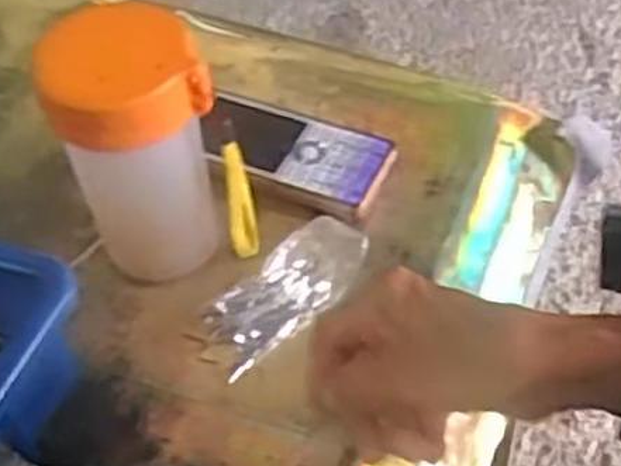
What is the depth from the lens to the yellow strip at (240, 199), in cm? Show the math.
Edge pixels: (231, 141), (247, 259)
True size across the view ≈ 5.9 cm
Apparent size = √((247 - 231)² + (259 - 141)²) = 119 px
Focal length ≈ 990 px
Depth = focal length · true size / apparent size = 990 · 5.9 / 119 = 49.1 cm
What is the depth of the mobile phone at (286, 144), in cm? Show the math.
Edge pixels: (203, 118), (387, 168)
True size across the view ≈ 10.8 cm
Apparent size = √((387 - 203)² + (168 - 118)²) = 191 px
Depth = focal length · true size / apparent size = 990 · 10.8 / 191 = 56.0 cm
